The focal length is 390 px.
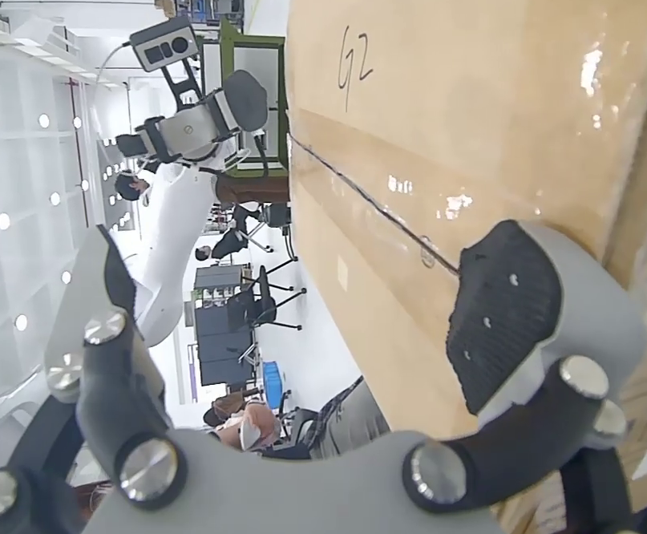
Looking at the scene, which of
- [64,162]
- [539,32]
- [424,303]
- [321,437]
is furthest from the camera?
[64,162]

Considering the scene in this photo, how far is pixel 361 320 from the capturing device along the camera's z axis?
0.25 metres

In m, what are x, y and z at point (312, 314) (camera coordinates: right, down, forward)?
(-0.146, 0.429, 3.454)

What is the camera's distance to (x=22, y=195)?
519.9 centimetres

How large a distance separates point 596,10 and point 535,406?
3.20 inches

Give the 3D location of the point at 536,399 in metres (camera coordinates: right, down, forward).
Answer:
(0.037, 0.023, 0.071)

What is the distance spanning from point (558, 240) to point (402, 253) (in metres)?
0.10

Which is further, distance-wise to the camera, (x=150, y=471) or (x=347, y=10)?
(x=347, y=10)

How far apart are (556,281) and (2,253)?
653.3cm

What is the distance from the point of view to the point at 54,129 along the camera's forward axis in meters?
5.79

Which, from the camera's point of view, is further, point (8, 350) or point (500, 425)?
point (8, 350)

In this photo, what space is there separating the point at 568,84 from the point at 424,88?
0.204 feet

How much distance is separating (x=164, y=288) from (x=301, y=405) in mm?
3722

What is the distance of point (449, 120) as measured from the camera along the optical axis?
127 mm

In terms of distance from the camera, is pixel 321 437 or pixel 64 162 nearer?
pixel 321 437

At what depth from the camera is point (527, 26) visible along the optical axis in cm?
8.9

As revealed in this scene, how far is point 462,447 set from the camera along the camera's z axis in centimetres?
6.6

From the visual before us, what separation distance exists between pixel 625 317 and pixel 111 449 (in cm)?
9.6

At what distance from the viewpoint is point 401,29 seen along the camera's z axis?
14.4cm

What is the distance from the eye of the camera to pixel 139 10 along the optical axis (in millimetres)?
4957

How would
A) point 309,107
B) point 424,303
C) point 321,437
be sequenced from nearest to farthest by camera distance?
point 424,303 < point 309,107 < point 321,437

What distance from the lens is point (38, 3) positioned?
15.246 feet

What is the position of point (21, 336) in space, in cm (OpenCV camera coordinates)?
(-419.1, 98.5, 516.2)
